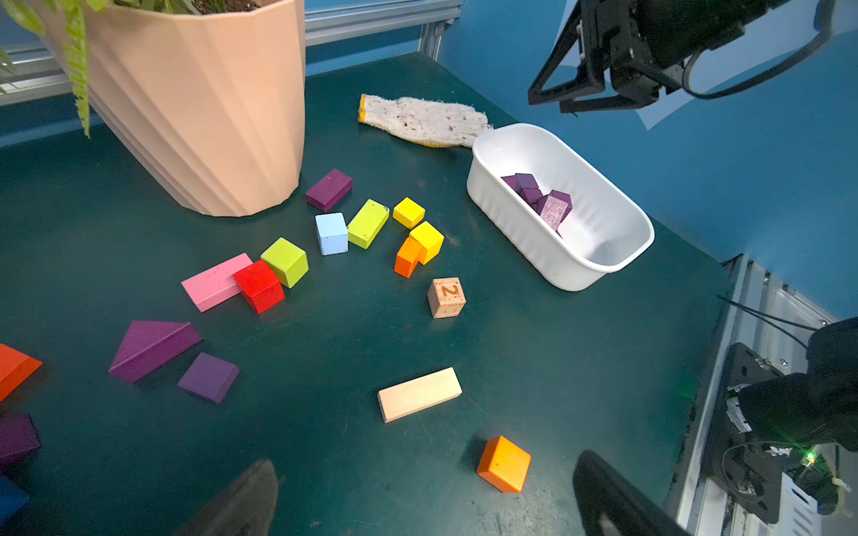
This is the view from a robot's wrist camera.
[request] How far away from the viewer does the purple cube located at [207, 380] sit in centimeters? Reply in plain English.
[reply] 23.7 cm from the camera.
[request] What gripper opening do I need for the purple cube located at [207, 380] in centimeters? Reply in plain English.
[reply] Best guess: 3.4 cm.
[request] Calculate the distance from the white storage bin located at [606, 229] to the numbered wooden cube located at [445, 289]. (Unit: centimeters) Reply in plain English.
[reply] 29.1 cm or so.
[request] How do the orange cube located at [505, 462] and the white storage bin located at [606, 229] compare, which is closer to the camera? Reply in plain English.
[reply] The orange cube.
